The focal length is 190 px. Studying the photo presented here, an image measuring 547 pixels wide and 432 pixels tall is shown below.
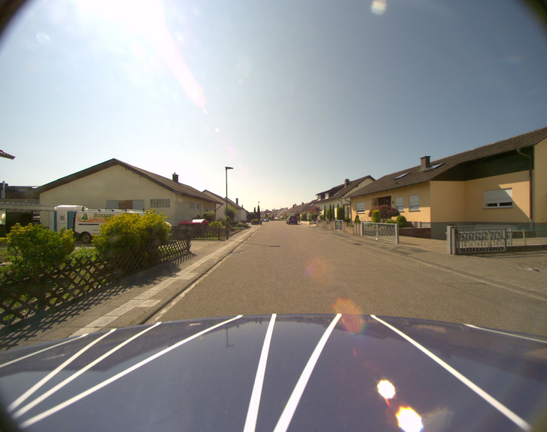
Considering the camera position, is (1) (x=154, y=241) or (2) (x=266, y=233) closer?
(1) (x=154, y=241)

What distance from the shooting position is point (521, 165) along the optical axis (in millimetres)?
12047

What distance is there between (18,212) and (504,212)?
30.5 metres

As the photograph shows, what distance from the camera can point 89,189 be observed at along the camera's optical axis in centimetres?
1665

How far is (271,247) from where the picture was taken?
1054 centimetres

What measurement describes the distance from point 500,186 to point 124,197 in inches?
1129

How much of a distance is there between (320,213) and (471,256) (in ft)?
117

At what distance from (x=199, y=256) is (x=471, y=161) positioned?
63.5 feet

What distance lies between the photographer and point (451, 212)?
15085mm

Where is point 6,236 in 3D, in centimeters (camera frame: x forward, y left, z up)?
(413, 576, -38)

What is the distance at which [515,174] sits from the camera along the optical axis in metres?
12.4

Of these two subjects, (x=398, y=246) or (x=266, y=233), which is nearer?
(x=398, y=246)

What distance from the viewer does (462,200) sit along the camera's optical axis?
15245 mm

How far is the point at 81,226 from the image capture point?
11044mm

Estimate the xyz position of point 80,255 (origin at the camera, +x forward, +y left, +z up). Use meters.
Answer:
(6.20, 6.25, -1.20)

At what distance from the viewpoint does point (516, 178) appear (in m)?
12.3

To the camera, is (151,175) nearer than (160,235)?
No

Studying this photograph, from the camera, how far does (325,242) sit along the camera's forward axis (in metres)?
12.0

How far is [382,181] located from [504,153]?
11704 millimetres

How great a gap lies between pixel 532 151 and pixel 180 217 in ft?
82.8

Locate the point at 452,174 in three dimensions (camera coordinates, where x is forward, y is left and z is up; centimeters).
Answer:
(1527, -1416, 349)

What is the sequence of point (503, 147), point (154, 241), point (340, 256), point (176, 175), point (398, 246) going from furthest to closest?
point (176, 175) → point (503, 147) → point (398, 246) → point (340, 256) → point (154, 241)

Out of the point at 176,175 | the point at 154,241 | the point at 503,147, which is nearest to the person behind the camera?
the point at 154,241
